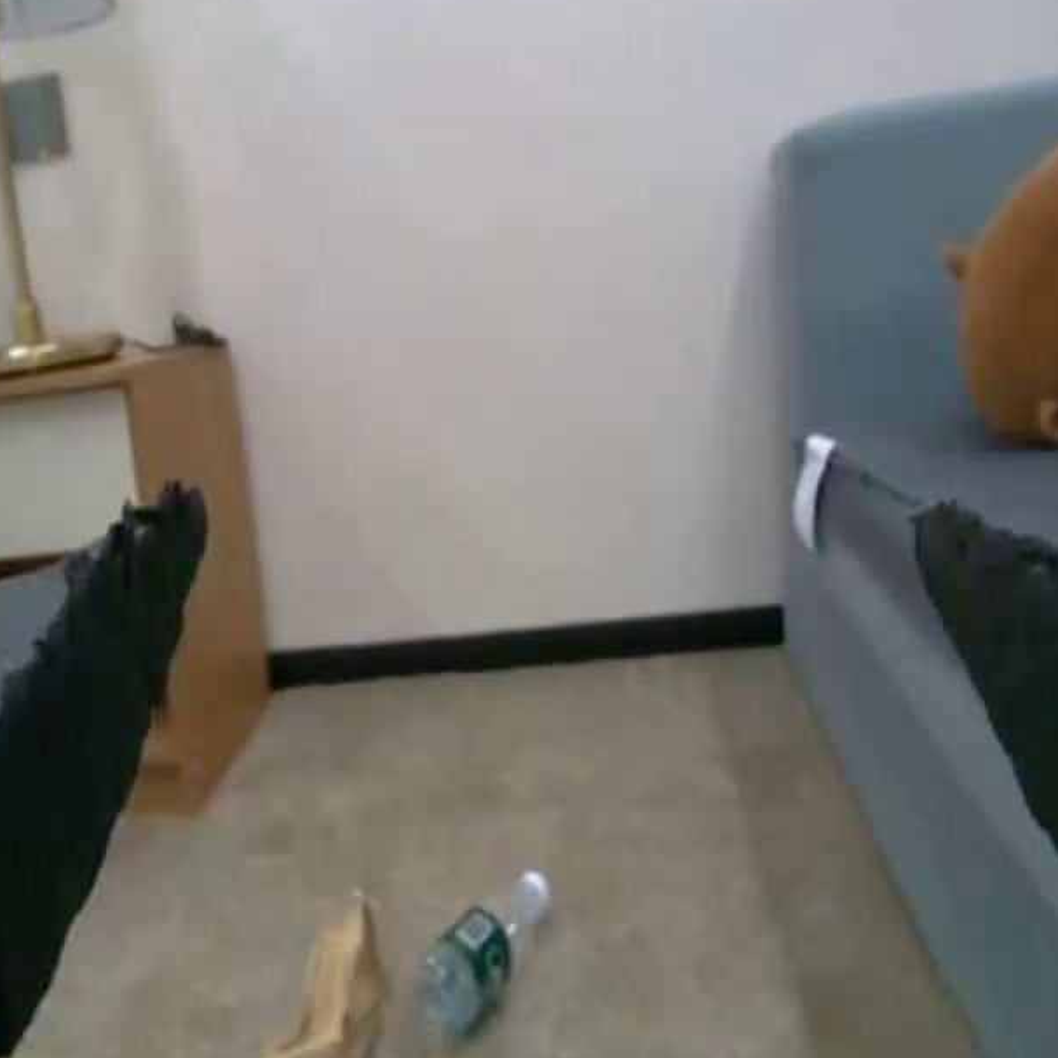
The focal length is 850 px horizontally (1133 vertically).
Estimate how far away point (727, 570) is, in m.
1.336
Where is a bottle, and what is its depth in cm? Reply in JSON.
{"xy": [480, 956], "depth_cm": 74.6}
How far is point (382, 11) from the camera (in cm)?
123.0
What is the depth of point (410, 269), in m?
1.294
